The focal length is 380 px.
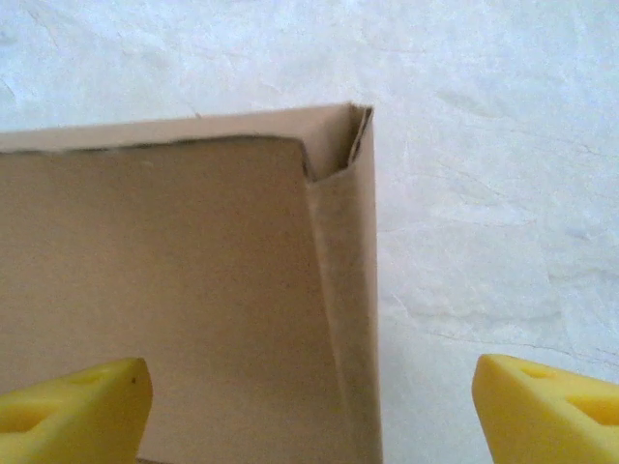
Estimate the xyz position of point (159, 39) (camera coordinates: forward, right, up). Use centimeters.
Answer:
(31.1, -12.0, 16.0)

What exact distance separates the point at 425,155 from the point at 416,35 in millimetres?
98

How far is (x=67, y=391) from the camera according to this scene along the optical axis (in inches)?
2.93

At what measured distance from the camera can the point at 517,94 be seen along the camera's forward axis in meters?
0.268

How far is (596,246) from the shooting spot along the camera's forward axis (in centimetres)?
23.9

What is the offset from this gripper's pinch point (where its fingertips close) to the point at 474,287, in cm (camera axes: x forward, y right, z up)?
(14.9, 10.7, 0.0)

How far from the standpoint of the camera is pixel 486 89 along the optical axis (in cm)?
27.1

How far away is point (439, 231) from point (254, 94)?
0.556 ft

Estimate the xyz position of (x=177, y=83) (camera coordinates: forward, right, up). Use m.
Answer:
(0.299, -0.101, 0.119)

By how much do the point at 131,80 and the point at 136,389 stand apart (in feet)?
0.940

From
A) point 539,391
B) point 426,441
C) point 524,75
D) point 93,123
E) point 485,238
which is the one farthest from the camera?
point 93,123

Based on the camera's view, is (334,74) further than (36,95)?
No

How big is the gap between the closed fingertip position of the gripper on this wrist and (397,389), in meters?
0.163

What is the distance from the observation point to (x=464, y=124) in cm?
26.7

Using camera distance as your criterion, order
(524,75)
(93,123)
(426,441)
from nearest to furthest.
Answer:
(426,441)
(524,75)
(93,123)

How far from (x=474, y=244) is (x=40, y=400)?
24.0cm

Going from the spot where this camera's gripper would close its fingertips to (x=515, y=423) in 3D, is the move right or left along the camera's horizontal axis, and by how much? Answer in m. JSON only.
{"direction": "right", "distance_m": 0.041}

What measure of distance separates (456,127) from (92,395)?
267 mm

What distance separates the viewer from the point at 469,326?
23.7 centimetres

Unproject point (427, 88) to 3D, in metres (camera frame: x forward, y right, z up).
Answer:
(0.276, 0.090, 0.106)

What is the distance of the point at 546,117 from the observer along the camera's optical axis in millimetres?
262

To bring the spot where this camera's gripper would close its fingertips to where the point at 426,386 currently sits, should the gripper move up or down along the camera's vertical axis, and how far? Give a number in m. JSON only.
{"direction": "down", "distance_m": 0.059}

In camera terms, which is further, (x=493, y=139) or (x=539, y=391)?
(x=493, y=139)

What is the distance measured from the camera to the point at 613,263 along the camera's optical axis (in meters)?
0.236

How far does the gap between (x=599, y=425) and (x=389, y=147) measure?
228mm

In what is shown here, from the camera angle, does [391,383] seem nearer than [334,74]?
Yes

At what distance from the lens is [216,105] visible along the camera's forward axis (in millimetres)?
291
